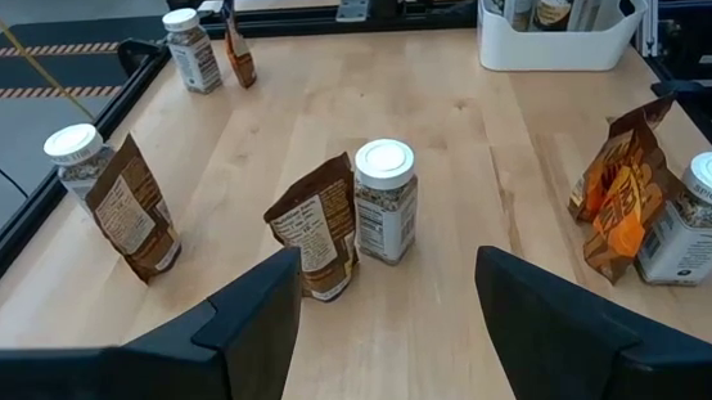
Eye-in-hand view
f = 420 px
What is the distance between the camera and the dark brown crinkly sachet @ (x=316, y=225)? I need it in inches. 12.0 in
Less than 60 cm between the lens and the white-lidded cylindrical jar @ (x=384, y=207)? yes
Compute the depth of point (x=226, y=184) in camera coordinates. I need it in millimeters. 463 mm
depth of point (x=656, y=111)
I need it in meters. 0.322 m
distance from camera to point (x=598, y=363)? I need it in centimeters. 6.2 cm
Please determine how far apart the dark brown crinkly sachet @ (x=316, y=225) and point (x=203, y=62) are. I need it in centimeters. 38.7 cm
